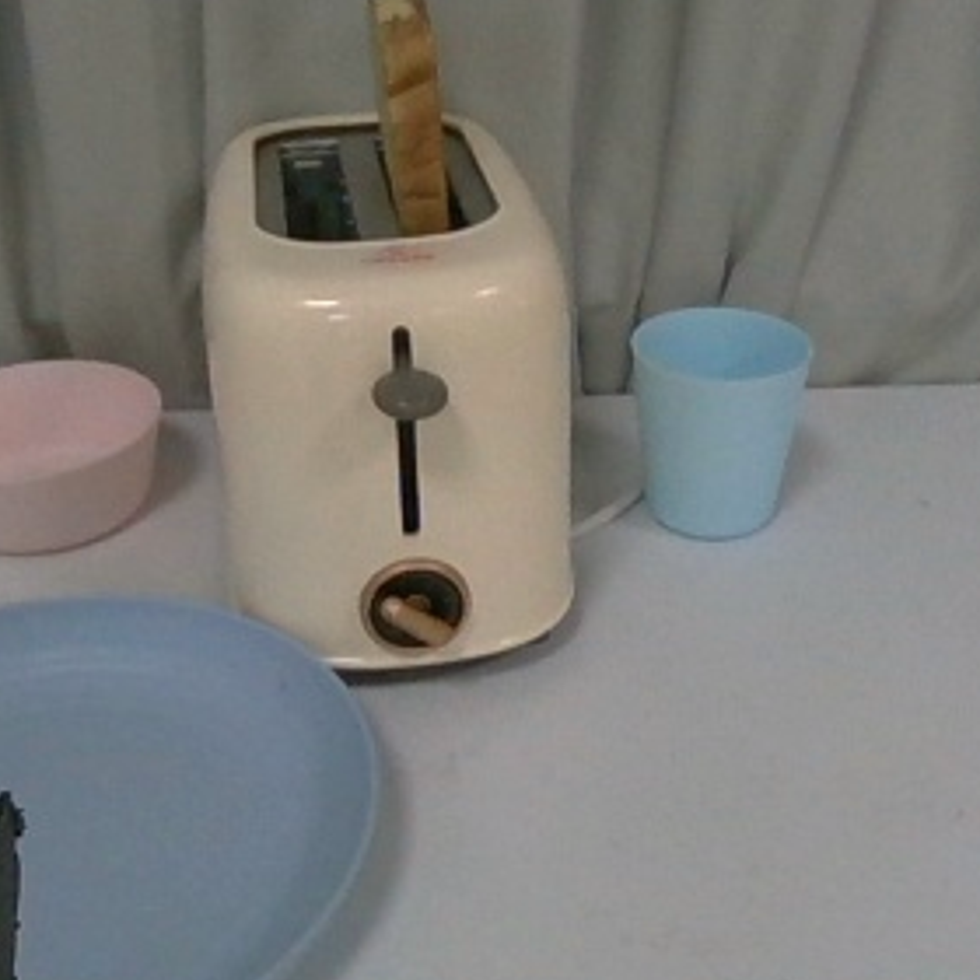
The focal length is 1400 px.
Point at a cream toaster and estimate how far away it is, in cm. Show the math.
Pixel: (390, 369)
Opposite edges: (216, 395), (569, 390)
Apparent span = √((569 - 216)² + (395 - 390)²) = 353 px
Physical span ≈ 12.5 cm
Distance = focal length · physical span / apparent span = 1400 · 12.5 / 353 = 49.6 cm
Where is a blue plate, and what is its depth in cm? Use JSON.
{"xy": [187, 768], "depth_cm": 48.9}
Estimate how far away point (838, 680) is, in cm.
53.1
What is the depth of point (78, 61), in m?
0.608
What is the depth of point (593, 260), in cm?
67.9
